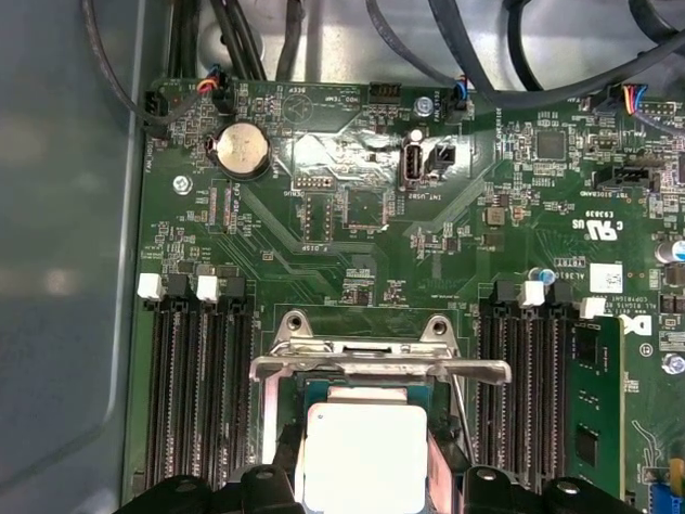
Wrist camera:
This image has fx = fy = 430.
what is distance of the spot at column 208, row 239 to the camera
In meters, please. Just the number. 0.169
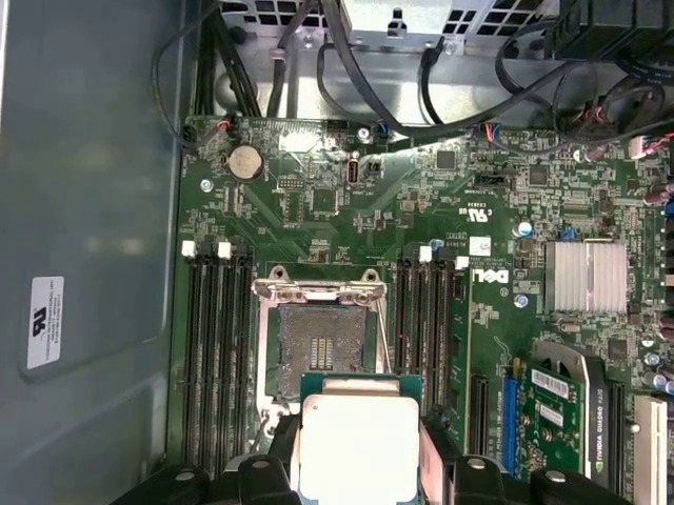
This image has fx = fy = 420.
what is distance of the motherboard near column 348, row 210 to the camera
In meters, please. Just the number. 0.258
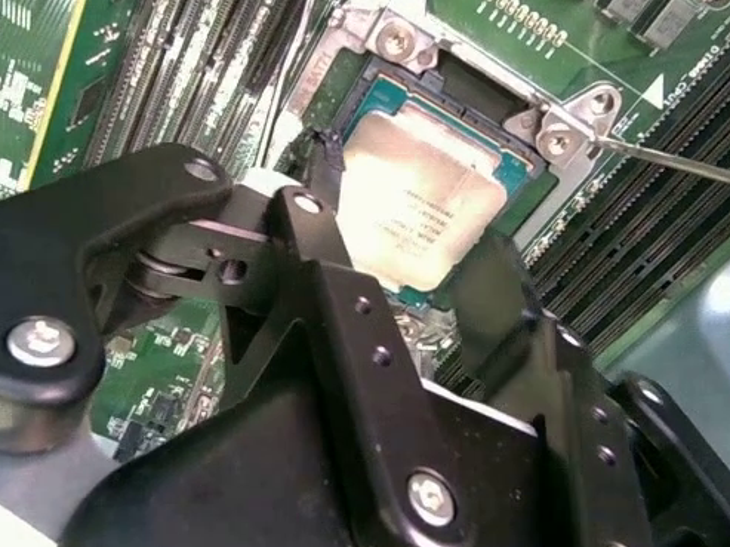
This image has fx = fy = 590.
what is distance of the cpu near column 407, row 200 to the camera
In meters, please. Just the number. 0.149
